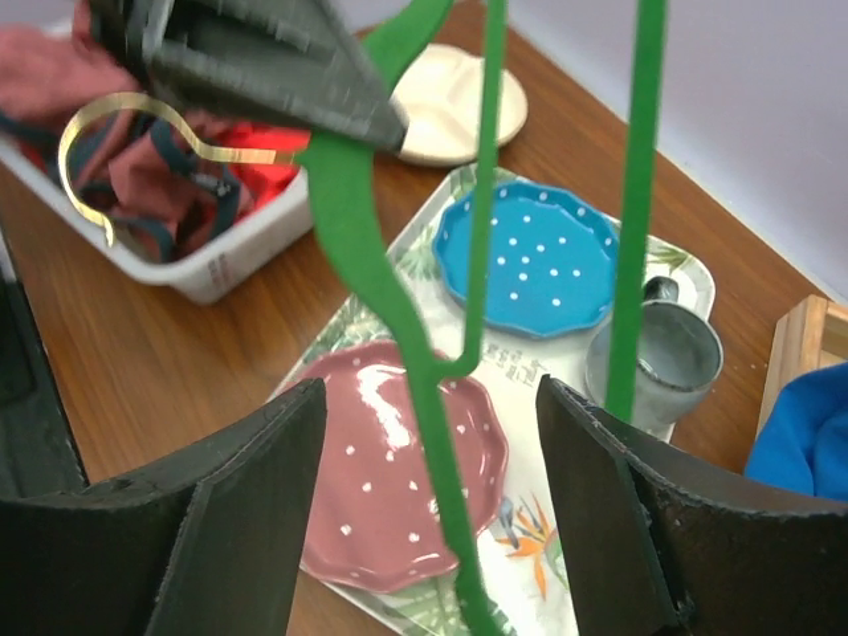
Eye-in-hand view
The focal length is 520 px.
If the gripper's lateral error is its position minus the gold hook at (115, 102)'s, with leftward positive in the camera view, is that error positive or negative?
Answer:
negative
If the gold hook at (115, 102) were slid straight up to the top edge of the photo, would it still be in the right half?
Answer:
no
